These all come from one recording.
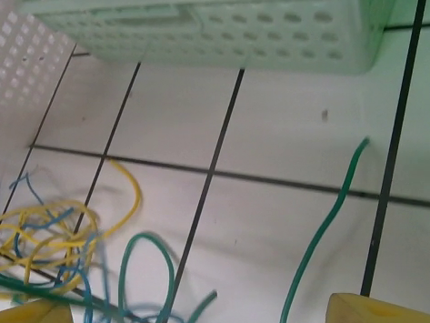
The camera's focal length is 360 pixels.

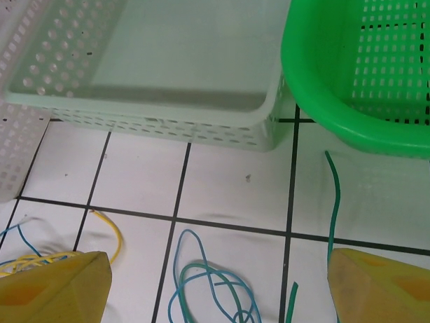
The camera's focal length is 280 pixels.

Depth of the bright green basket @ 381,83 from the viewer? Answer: The bright green basket @ 381,83 is at a depth of 234 mm.
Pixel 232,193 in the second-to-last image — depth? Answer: As far as I can tell, pixel 232,193 in the second-to-last image is 218 mm from the camera.
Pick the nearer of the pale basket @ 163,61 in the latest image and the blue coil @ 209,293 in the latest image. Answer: In the depth comparison of the pale basket @ 163,61 in the latest image and the blue coil @ 209,293 in the latest image, the closer one is the blue coil.
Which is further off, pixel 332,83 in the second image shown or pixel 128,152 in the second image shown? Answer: Checking pixel 332,83 in the second image shown against pixel 128,152 in the second image shown, the farther from the camera turns out to be pixel 128,152 in the second image shown.
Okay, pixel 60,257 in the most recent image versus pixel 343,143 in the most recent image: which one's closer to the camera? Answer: In the depth comparison of pixel 60,257 in the most recent image and pixel 343,143 in the most recent image, the closer one is pixel 343,143 in the most recent image.
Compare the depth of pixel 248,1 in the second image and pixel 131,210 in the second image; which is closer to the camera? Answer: Of pixel 248,1 in the second image and pixel 131,210 in the second image, the lower depth value goes to pixel 131,210 in the second image.
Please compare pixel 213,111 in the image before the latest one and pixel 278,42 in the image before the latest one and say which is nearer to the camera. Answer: Between pixel 278,42 in the image before the latest one and pixel 213,111 in the image before the latest one, the nearer to the camera turns out to be pixel 278,42 in the image before the latest one.
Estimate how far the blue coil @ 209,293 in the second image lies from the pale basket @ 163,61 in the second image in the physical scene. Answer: The vector from the pale basket @ 163,61 in the second image to the blue coil @ 209,293 in the second image has a length of 246 mm.
